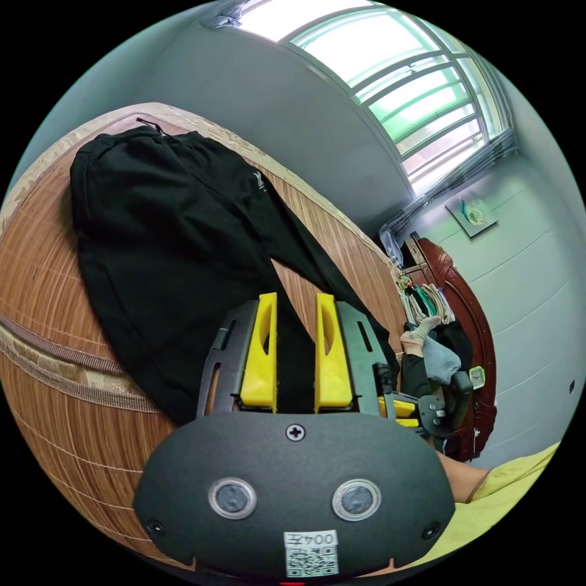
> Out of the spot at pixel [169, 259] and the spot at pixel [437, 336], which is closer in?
The spot at pixel [169, 259].
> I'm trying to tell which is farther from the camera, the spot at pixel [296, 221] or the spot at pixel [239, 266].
The spot at pixel [296, 221].
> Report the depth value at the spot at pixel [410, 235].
1710 mm.
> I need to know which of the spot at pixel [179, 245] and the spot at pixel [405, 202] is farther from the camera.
The spot at pixel [405, 202].
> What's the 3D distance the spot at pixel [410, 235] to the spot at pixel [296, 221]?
1950 mm.
